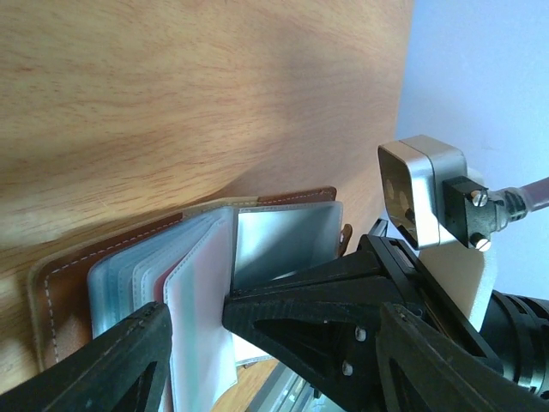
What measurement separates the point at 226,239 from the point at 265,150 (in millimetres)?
60

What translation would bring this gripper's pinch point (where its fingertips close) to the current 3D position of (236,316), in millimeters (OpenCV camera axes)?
(-17, 19, 61)

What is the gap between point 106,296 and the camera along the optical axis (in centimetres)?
9.6

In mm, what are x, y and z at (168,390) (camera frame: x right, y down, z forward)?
(-35, 64, 114)

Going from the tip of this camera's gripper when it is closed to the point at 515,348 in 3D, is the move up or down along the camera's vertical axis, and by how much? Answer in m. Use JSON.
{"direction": "down", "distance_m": 0.032}

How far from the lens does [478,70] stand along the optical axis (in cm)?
53.9

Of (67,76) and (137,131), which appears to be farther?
(137,131)

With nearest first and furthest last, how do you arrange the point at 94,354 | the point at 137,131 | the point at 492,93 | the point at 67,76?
the point at 94,354 < the point at 67,76 < the point at 137,131 < the point at 492,93

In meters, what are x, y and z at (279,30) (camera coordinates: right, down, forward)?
(0.004, -0.091, 0.176)

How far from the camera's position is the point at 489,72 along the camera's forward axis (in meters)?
0.534

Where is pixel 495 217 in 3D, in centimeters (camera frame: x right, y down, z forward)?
(8.0, 0.5, 11.9)

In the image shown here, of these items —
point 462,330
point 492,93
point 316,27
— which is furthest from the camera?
point 492,93

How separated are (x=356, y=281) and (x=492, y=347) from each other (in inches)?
2.58

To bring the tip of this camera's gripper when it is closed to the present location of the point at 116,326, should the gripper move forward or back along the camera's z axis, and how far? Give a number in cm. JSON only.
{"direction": "back", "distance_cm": 1.9}

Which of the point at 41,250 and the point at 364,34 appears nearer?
the point at 41,250

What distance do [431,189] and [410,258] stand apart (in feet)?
0.203

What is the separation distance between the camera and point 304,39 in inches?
8.07

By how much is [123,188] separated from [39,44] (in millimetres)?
44

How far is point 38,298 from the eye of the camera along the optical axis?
89 mm

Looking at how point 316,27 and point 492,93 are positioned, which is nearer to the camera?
point 316,27

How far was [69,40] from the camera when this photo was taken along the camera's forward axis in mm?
85

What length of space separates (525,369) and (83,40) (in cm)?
20.7

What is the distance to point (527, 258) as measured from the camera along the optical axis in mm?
587

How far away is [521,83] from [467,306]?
1.774 feet

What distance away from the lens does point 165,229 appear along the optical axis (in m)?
0.122

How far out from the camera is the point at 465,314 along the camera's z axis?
14.2cm

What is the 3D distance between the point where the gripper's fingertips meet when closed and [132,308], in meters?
0.042
